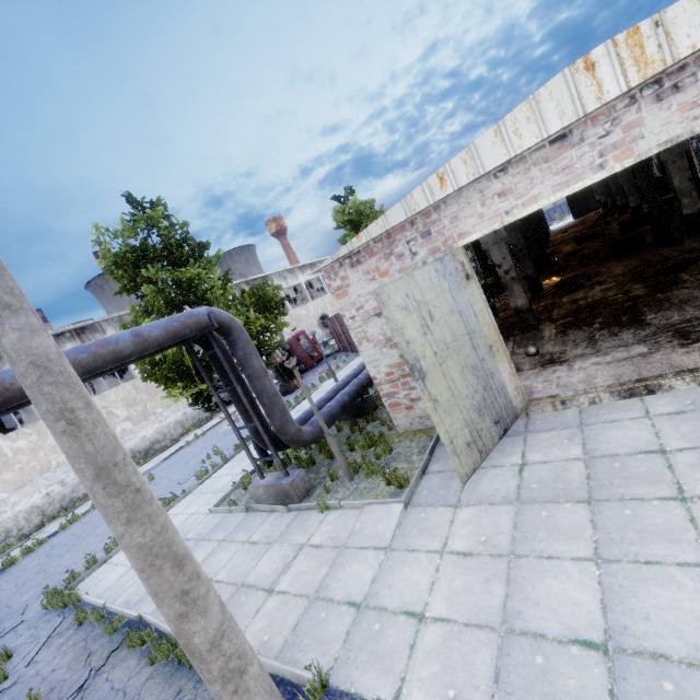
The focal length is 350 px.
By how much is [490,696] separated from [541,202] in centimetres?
713

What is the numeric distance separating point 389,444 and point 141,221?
29.4ft

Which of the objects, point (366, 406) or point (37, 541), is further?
point (37, 541)

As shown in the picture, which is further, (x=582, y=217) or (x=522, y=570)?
(x=582, y=217)

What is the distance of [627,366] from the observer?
7.55 metres

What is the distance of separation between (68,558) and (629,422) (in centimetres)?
1764

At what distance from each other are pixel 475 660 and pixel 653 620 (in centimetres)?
178

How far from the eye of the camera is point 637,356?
25.5ft

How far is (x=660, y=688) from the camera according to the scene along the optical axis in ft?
9.66

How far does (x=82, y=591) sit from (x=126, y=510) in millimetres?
9749

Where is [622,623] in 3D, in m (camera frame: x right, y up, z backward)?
(2.71, -2.72, -3.47)

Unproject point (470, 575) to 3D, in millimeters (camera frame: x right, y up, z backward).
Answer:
(1629, -3045, -4719)

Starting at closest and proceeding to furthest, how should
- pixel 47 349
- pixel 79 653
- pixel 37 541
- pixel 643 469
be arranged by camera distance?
1. pixel 47 349
2. pixel 643 469
3. pixel 79 653
4. pixel 37 541

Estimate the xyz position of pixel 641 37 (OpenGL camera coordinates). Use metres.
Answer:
(4.17, 4.47, -5.01)

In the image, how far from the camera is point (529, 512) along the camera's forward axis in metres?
5.25

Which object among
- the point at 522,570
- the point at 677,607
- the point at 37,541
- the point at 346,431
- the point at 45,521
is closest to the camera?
the point at 677,607

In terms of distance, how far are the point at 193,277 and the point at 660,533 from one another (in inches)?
424

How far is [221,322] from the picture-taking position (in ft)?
28.0

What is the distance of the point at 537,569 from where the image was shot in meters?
4.38

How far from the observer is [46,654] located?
7574 mm

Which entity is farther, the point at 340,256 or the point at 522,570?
the point at 340,256

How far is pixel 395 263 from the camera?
8203mm

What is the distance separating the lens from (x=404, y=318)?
19.9 ft
